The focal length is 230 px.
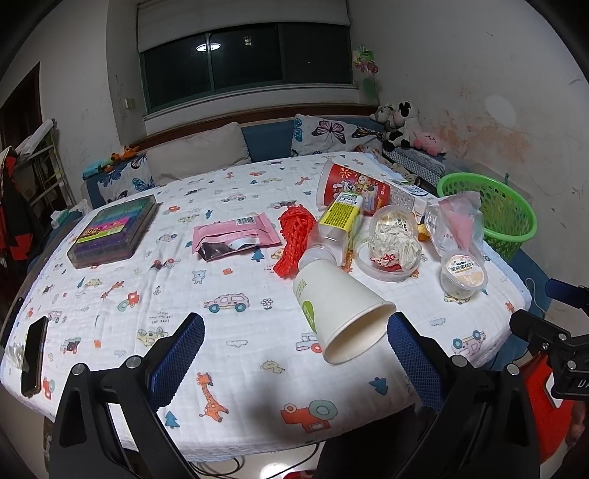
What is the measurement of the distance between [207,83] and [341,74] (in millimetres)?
1310

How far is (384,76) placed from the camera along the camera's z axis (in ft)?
4.345

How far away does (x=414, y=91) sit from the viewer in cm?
110.7

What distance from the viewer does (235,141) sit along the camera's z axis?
1162 mm

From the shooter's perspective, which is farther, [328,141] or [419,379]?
[328,141]

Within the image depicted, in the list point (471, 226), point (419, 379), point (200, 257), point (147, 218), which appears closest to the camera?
point (419, 379)

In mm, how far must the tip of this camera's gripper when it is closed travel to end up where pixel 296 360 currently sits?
92

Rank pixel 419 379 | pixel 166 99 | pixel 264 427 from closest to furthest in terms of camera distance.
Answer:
pixel 419 379 → pixel 264 427 → pixel 166 99

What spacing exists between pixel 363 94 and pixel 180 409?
2.427 meters

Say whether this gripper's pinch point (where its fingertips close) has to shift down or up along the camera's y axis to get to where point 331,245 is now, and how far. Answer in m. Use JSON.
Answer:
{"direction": "up", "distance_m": 0.041}

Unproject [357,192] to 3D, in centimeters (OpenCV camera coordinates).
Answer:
(10.3, -9.3, 34.5)

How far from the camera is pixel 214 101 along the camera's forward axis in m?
1.601

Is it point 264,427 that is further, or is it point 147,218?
point 147,218

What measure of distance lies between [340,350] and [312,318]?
0.145 ft

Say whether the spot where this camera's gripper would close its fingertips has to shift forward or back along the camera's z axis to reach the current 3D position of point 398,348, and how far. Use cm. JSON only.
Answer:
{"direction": "back", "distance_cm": 3.8}

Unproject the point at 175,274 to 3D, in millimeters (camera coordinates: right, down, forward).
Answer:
(-171, 34, 295)

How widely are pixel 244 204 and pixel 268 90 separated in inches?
71.27

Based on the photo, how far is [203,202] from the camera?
47.6cm

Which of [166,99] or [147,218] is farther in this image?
[166,99]

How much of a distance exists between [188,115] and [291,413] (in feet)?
7.196

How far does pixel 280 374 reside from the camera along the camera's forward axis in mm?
183

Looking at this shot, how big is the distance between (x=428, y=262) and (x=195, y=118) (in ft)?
6.907

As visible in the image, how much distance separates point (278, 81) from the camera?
170.1 centimetres

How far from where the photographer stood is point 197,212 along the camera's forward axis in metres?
0.447

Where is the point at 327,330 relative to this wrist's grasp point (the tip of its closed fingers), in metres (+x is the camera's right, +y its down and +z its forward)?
(0.025, 0.024, 0.030)

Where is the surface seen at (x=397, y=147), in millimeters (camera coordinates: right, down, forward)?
(680, -679, 1270)

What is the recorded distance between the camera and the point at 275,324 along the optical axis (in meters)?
0.226
